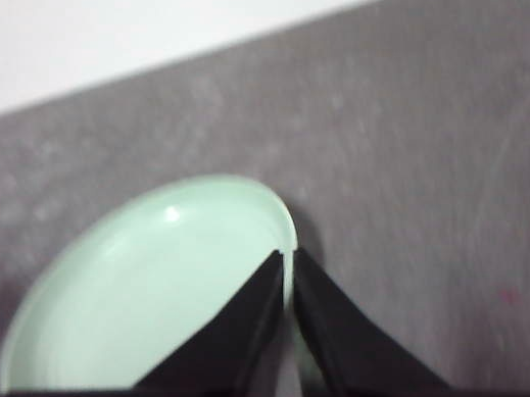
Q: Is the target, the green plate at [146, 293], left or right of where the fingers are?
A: left
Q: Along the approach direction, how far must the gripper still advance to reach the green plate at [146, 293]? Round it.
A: 16 cm
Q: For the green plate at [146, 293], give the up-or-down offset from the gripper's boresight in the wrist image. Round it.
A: down by 14 cm
